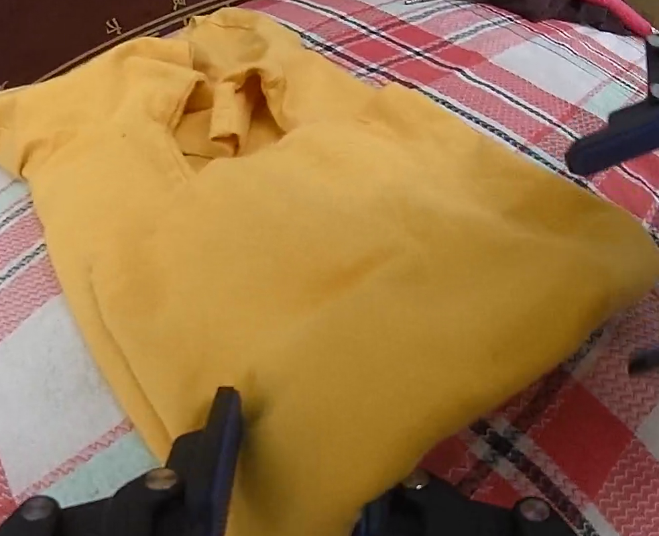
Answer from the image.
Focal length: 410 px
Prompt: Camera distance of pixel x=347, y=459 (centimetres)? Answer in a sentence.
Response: From the viewpoint of this photo, pixel x=347, y=459 is 8.8 cm away.

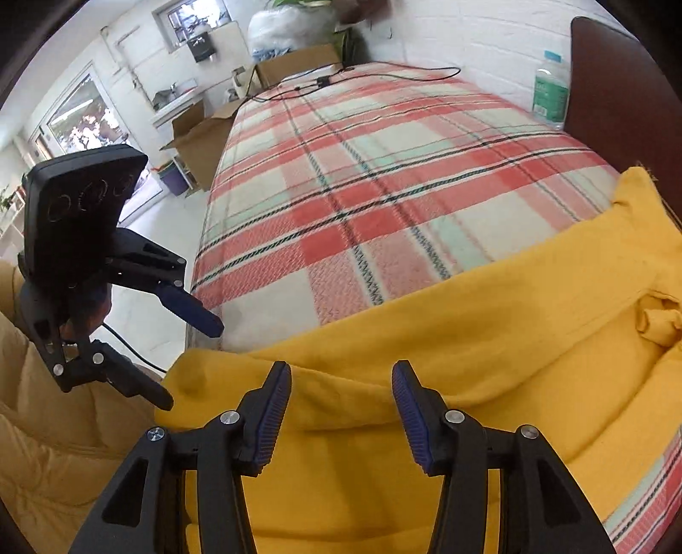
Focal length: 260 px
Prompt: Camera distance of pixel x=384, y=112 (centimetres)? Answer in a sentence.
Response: From the viewpoint of this photo, pixel x=384, y=112 is 33.8 cm away.

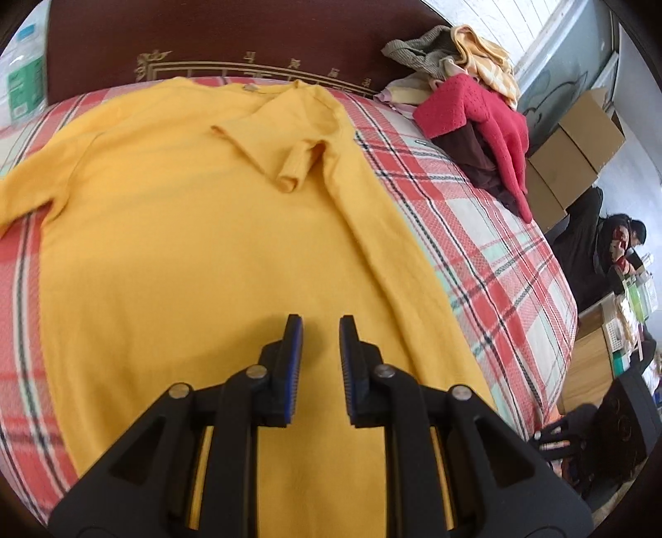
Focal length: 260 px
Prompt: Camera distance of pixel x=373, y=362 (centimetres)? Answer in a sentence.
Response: From the viewpoint of this photo, pixel x=373, y=362 is 8.5 cm away.

